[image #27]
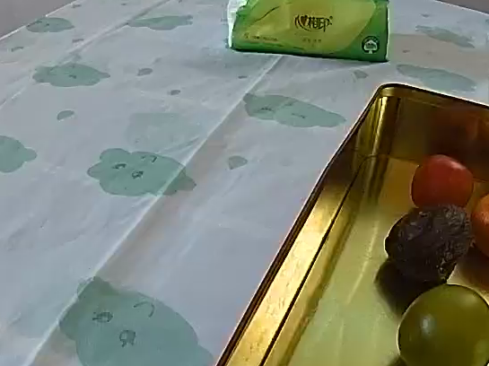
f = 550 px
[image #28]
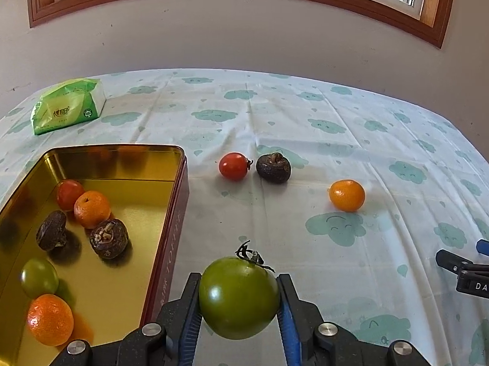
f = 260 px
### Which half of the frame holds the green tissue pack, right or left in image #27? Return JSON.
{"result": "right"}

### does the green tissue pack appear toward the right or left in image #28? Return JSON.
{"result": "left"}

